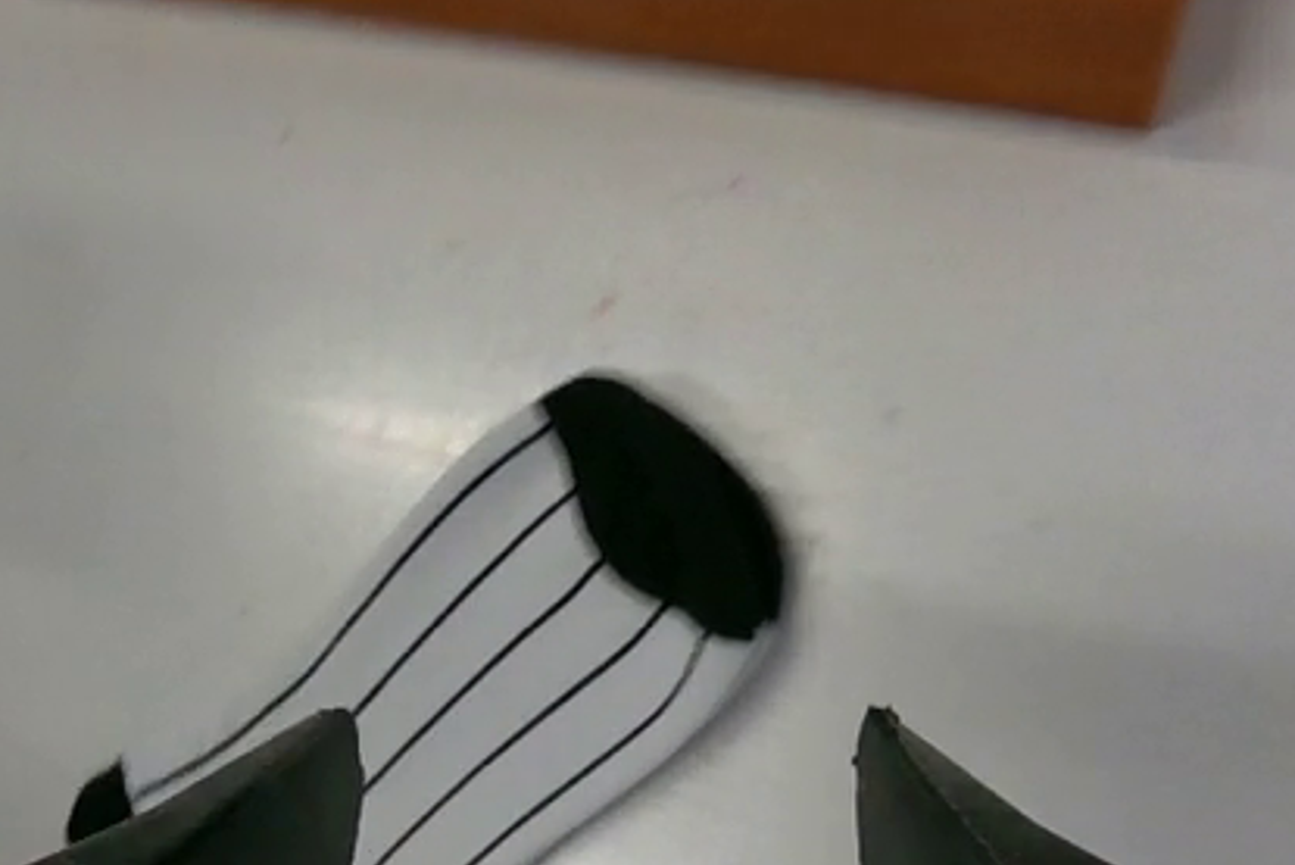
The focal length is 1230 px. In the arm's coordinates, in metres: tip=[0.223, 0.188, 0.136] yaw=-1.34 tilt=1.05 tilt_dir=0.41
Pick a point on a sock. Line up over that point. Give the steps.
Sock: at (575, 601)
Where the gripper would land: (803, 762)
Offset right in the image ≈ -0.051 m
Offset up in the image ≈ 0.037 m
Image right, in the arm's axes = (cos(yaw), sin(yaw)) = (cos(-1.34), sin(-1.34)) = (0.229, -0.973)
Image up, in the arm's axes = (-sin(yaw), cos(yaw)) = (0.973, 0.229)
Move = offset right × image right + offset up × image up = -0.051 × (0.229, -0.973) + 0.037 × (0.973, 0.229) = (0.024, 0.058) m
Goal = tip + move = (0.223, 0.188) + (0.024, 0.058) = (0.247, 0.246) m
Distance to move = √(0.024² + 0.058²) = 0.063 m
Lined up to begin with (within 0.02 m)? 0.063 ≥ 0.02, so no
